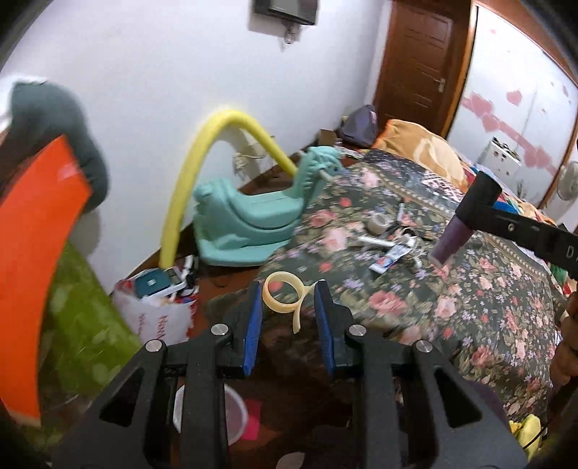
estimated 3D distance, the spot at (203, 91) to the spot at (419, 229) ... 80.2cm
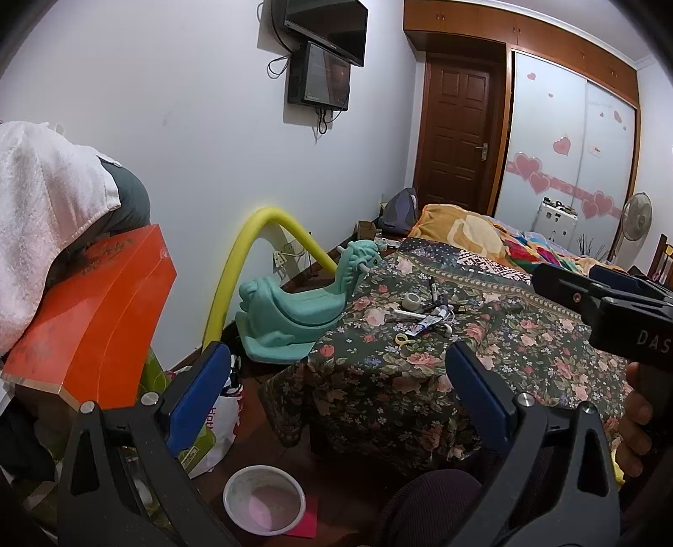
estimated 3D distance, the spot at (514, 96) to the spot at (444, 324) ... 233.2cm
